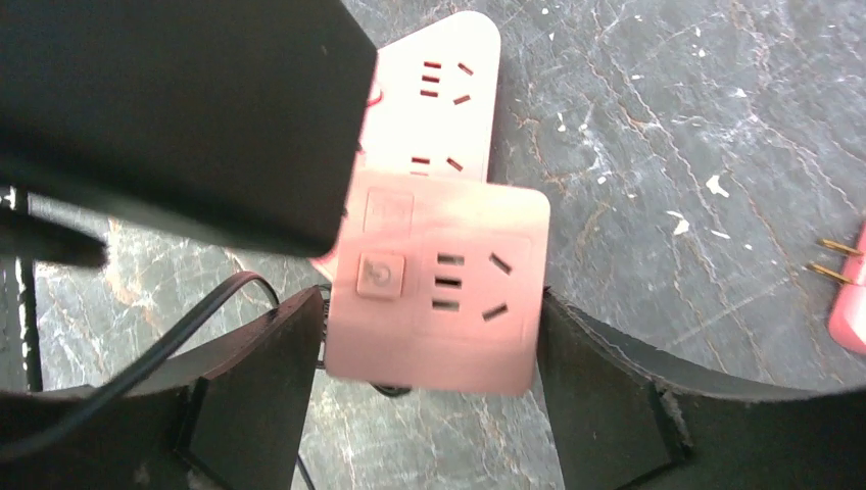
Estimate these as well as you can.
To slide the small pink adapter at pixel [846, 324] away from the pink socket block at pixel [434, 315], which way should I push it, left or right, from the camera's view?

right

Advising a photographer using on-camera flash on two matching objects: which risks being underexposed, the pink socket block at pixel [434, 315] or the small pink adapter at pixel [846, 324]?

the small pink adapter

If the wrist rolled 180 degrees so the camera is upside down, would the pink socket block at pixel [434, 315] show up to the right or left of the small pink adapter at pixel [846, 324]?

right

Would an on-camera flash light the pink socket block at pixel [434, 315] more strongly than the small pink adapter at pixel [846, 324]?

yes

